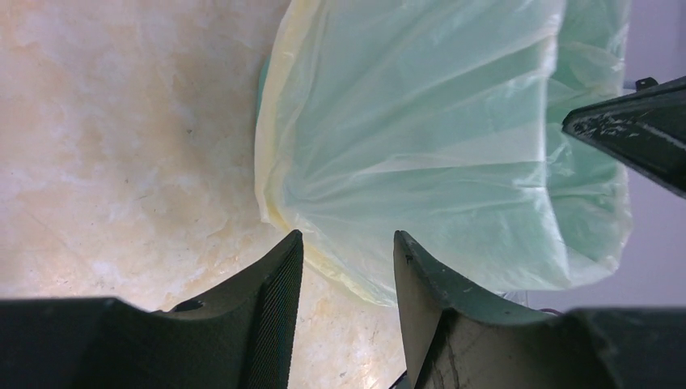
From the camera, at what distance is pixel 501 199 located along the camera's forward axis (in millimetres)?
162

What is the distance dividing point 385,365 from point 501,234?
393 millimetres

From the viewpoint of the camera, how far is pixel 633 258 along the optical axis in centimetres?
71.7

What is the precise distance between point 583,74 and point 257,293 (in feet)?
1.064

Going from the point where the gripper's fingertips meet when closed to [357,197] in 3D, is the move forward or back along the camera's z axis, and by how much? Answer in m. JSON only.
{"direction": "forward", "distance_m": 0.049}

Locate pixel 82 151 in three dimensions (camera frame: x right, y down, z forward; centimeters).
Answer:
(-18.9, -3.0, 24.5)

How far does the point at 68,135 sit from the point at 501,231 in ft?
0.931

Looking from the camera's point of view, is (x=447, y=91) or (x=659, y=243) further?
(x=659, y=243)

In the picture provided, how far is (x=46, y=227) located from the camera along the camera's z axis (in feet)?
0.761

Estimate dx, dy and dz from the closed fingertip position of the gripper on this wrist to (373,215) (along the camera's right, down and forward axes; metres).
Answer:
(0.014, -0.008, 0.048)

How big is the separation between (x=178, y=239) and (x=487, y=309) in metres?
0.281

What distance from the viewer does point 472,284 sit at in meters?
0.090

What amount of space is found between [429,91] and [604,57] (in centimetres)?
20.7

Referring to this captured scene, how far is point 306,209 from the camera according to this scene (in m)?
0.217

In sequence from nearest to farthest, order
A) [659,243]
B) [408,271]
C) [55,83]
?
[408,271], [55,83], [659,243]

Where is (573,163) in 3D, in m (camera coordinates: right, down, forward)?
(0.182, -0.025, 0.282)

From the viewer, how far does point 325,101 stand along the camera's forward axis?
0.210 m

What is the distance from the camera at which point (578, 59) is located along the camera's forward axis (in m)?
0.287

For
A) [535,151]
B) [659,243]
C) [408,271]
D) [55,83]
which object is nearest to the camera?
[408,271]

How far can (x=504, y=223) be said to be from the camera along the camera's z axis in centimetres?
16.7

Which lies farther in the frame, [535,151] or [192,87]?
[192,87]

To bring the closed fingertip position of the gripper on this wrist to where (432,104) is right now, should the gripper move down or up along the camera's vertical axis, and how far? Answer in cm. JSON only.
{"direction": "up", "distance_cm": 6.3}

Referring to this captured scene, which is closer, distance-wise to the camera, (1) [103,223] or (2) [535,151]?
(2) [535,151]

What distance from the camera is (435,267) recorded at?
10.2cm

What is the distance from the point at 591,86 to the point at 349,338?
0.371m

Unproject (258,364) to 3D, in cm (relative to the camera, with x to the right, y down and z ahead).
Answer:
(-1.9, 3.6, 7.5)

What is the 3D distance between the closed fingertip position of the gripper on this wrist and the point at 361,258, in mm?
70
